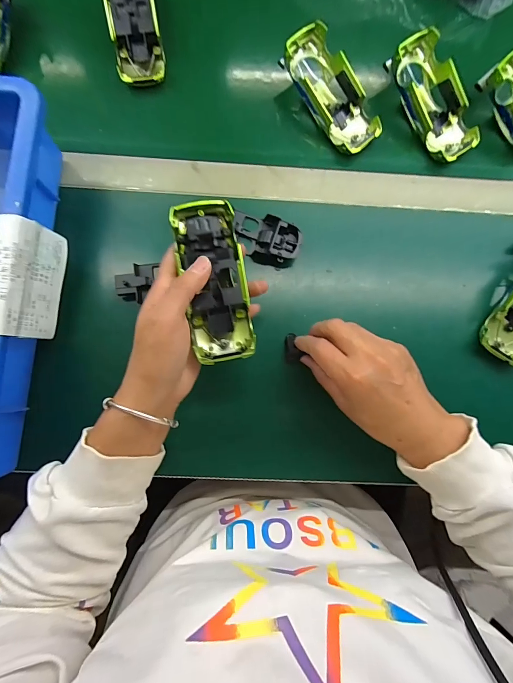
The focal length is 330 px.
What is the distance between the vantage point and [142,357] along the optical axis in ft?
0.790

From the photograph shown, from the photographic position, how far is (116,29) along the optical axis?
0.357 metres

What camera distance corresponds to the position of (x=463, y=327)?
1.184 ft

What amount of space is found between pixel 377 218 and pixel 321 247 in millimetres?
72

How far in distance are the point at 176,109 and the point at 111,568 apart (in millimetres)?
505

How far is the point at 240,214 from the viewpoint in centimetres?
35.7

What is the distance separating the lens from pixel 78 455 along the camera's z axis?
25.5 centimetres

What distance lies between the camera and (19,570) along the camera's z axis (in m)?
0.240

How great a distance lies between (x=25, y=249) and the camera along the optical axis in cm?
27.7

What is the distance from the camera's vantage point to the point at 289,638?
18.8 centimetres

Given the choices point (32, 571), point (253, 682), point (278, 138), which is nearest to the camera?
point (253, 682)

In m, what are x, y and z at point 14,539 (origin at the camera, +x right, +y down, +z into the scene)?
(-0.184, 0.151, 0.248)

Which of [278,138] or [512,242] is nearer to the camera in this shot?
[512,242]

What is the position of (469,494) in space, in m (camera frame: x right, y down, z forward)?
(0.163, 0.118, 0.249)

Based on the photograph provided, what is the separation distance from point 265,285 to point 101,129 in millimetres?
283

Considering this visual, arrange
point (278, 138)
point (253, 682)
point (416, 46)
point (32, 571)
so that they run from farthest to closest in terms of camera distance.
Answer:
1. point (278, 138)
2. point (416, 46)
3. point (32, 571)
4. point (253, 682)

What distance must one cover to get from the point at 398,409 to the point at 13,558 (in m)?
0.315

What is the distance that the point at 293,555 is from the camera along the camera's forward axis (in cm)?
27.3

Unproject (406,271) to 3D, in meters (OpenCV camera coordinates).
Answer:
(0.165, -0.077, 0.358)

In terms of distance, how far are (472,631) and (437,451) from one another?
113 millimetres

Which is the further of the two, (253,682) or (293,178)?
(293,178)

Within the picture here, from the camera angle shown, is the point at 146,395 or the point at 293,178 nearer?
the point at 146,395

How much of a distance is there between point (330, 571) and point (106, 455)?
0.187m
